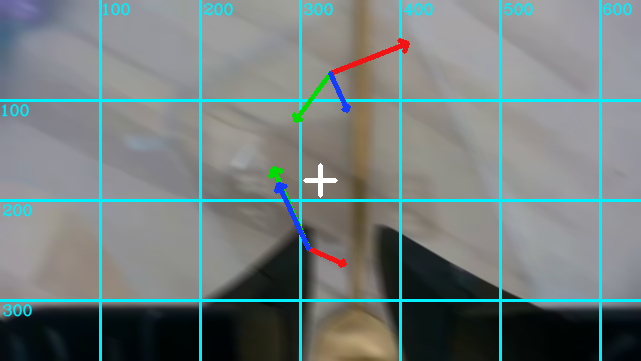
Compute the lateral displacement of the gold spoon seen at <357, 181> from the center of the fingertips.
Right 0.3 inches.

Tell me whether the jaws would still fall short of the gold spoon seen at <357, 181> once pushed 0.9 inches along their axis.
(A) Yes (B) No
(A)

